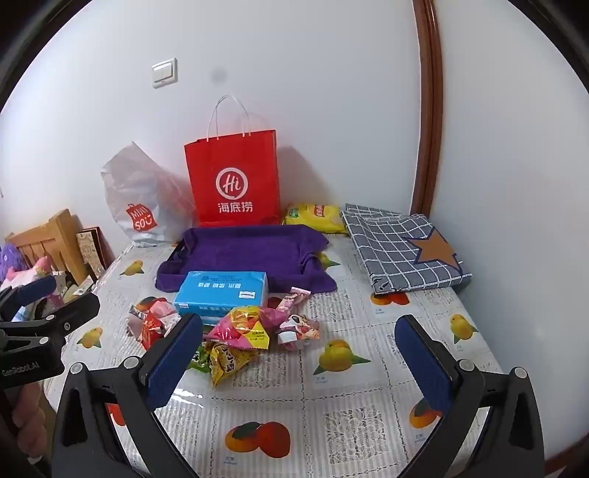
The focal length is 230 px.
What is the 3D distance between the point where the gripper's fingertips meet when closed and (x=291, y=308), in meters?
0.258

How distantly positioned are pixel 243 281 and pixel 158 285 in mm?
228

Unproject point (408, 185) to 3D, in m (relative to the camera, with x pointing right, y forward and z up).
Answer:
(0.365, 0.673, 0.215)

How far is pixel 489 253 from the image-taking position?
0.380 m

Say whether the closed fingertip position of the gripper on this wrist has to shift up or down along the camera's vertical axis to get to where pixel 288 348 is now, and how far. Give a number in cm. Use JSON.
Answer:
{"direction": "down", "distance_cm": 10.7}

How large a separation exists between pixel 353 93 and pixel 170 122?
0.549 metres

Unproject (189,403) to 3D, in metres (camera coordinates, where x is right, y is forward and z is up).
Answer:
(-0.155, 0.240, -0.217)

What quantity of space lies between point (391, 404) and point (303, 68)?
760 millimetres

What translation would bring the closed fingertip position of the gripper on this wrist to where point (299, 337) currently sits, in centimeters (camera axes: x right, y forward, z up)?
(-0.1, 16.1, -8.1)

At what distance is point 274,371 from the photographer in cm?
29.6

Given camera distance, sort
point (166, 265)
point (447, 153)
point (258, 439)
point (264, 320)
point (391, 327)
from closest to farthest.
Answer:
1. point (258, 439)
2. point (264, 320)
3. point (391, 327)
4. point (166, 265)
5. point (447, 153)

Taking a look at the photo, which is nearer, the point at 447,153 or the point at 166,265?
the point at 166,265

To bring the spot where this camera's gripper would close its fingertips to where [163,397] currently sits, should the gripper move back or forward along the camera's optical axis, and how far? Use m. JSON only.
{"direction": "back", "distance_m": 0.069}

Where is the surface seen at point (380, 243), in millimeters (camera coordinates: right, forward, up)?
(200, 536, 17)

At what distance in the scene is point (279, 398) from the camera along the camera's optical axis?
0.848 feet

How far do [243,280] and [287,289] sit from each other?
0.305 ft

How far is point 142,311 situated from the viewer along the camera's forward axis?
1.243 ft

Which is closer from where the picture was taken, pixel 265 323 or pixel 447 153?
pixel 265 323

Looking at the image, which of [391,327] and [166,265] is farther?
[166,265]

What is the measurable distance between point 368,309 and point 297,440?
255 millimetres

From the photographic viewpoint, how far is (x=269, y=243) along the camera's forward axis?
0.576 metres

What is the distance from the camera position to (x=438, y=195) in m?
0.593

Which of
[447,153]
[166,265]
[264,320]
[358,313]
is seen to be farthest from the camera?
[447,153]

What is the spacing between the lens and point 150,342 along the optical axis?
298 millimetres

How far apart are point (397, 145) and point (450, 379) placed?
70.7cm

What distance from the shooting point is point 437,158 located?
1.838 feet

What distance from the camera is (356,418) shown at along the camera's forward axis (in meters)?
0.229
